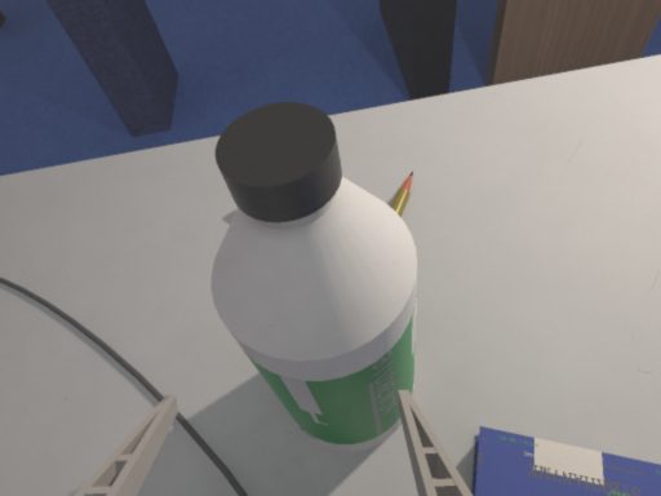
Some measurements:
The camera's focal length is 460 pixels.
side offset from the jaws to the spot at (399, 169):
right 0.064 m
fingertip move to the bottle seen at (315, 278):
right 0.008 m / up 0.034 m / forward 0.006 m
remaining TCP advance to the spot at (3, 412):
0.125 m
claw alignment to the spot at (3, 412):
left 0.181 m / down 0.090 m
axial distance tip to the spot at (452, 332):
0.127 m
Cam-frame end effector up/down to face the spot at (399, 169):
up
the spot at (399, 169) ahead of fingertips along the approach axis:
0.232 m
lateral gap from the fingertips to the spot at (452, 332):
right 0.082 m
